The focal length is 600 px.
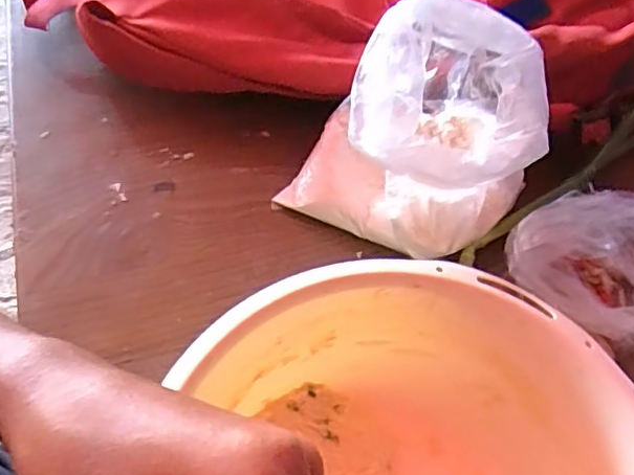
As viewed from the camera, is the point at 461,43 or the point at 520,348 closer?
the point at 520,348

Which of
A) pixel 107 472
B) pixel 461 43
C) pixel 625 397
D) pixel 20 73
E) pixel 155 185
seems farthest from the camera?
pixel 20 73

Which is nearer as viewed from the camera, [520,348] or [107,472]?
[107,472]

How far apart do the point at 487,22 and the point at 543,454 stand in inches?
10.23

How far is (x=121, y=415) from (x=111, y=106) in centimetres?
37.6

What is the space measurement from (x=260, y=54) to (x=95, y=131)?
0.478 ft

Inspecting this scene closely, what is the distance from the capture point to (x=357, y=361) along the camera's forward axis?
0.351 metres

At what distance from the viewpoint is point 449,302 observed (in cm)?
31.6

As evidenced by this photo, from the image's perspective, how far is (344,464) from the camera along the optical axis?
0.331 m

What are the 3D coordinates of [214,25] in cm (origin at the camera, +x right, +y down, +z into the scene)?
(-7.6, -15.6, 43.3)

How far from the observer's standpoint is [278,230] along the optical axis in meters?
0.434

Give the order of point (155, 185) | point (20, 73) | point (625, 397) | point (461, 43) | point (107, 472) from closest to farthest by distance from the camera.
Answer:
point (107, 472), point (625, 397), point (461, 43), point (155, 185), point (20, 73)

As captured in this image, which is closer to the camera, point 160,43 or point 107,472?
point 107,472

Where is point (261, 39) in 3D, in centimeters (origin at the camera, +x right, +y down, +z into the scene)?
(-4.1, -14.6, 43.5)

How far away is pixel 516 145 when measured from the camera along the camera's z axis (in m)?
0.345

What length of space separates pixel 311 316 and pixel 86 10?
0.952ft

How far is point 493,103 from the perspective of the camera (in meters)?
0.394

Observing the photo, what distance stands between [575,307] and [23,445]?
0.969 ft

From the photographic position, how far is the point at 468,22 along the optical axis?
38.2 centimetres

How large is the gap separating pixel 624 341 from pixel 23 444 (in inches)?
14.32

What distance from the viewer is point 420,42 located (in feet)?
1.224

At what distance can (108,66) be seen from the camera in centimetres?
48.3

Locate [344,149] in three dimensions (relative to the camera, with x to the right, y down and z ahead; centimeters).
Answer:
(1.9, -6.2, 41.9)
